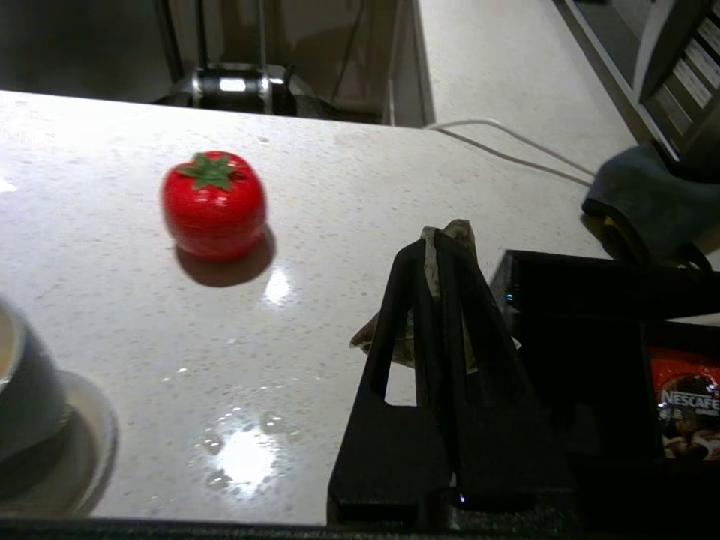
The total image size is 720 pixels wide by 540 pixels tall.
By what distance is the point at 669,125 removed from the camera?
18.31 inches

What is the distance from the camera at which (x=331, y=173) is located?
453mm

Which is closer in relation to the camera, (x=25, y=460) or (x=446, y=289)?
(x=446, y=289)

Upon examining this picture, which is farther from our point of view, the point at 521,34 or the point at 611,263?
the point at 521,34

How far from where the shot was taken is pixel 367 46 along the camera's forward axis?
4.685 feet

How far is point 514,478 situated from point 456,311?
0.04m

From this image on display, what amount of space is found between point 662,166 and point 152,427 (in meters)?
0.50

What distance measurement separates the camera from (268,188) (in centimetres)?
43.6

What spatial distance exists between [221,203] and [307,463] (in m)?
0.18

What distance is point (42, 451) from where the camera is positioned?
0.27 m

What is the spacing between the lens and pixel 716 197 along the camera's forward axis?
41.8 cm

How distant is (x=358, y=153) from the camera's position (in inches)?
18.70

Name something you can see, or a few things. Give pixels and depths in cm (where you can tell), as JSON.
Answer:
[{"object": "black tray", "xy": [623, 299], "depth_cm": 29.3}, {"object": "tea bag", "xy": [451, 234]}]

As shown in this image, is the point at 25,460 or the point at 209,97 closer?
the point at 25,460

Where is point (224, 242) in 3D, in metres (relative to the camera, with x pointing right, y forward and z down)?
(-0.096, 0.351, -0.019)

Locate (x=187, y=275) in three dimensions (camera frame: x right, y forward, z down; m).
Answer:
(-0.130, 0.373, 0.004)

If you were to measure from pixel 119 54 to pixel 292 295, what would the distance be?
1.47 metres

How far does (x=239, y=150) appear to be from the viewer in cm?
46.7
